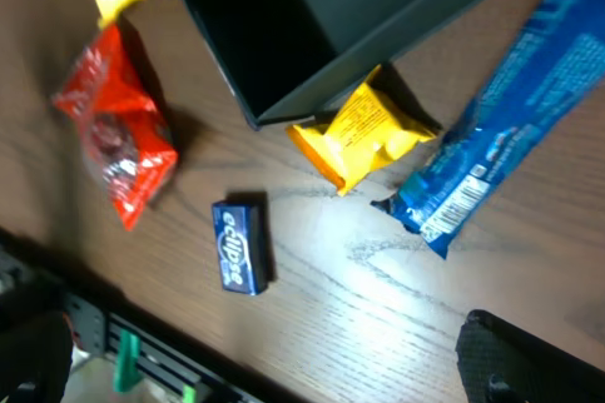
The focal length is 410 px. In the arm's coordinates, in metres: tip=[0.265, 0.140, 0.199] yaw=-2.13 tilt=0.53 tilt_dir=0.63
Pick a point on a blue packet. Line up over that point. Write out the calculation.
Blue packet: at (598, 10)
Spot straight below the gripper: (402, 192)
Offset right in the picture ≈ 0.078 m
Offset up in the picture ≈ 0.095 m
Picture right, in the arm's axes = (cos(yaw), sin(yaw)) = (cos(-2.13), sin(-2.13)) = (-0.531, -0.848)
Picture up, in the arm's axes = (-sin(yaw), cos(yaw)) = (0.848, -0.531)
Move = offset right * picture right + offset up * picture up = 0.078 * (-0.531, -0.848) + 0.095 * (0.848, -0.531) = (0.039, -0.117) m
Target = tip + move = (0.265, 0.140) + (0.039, -0.117) = (0.304, 0.023) m
Length of the move = sqrt(0.039^2 + (-0.117)^2) = 0.123 m
Already lined up (within 0.02 m)? 0.123 >= 0.02, so no
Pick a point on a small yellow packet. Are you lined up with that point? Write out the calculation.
Small yellow packet: at (351, 147)
Spot straight below the gripper: (402, 192)
Offset right in the picture ≈ -0.035 m
Offset up in the picture ≈ 0.025 m
Picture right, in the arm's axes = (cos(yaw), sin(yaw)) = (cos(-2.13), sin(-2.13)) = (-0.531, -0.848)
Picture up, in the arm's axes = (-sin(yaw), cos(yaw)) = (0.848, -0.531)
Move = offset right * picture right + offset up * picture up = -0.035 * (-0.531, -0.848) + 0.025 * (0.848, -0.531) = (0.040, 0.016) m
Target = tip + move = (0.265, 0.140) + (0.040, 0.016) = (0.305, 0.156) m
Length of the move = sqrt(0.040^2 + 0.016^2) = 0.043 m
Lined up (within 0.02 m)? 0.043 >= 0.02, so no
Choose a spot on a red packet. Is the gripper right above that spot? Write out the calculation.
Red packet: at (103, 98)
Spot straight below the gripper: (402, 192)
Offset right in the picture ≈ -0.257 m
Offset up in the picture ≈ 0.055 m
Picture right, in the arm's axes = (cos(yaw), sin(yaw)) = (cos(-2.13), sin(-2.13)) = (-0.531, -0.848)
Picture up, in the arm's axes = (-sin(yaw), cos(yaw)) = (0.848, -0.531)
Move = offset right * picture right + offset up * picture up = -0.257 * (-0.531, -0.848) + 0.055 * (0.848, -0.531) = (0.183, 0.189) m
Target = tip + move = (0.265, 0.140) + (0.183, 0.189) = (0.448, 0.329) m
Length of the move = sqrt(0.183^2 + 0.189^2) = 0.263 m
Lined up (within 0.02 m)? 0.263 >= 0.02, so no
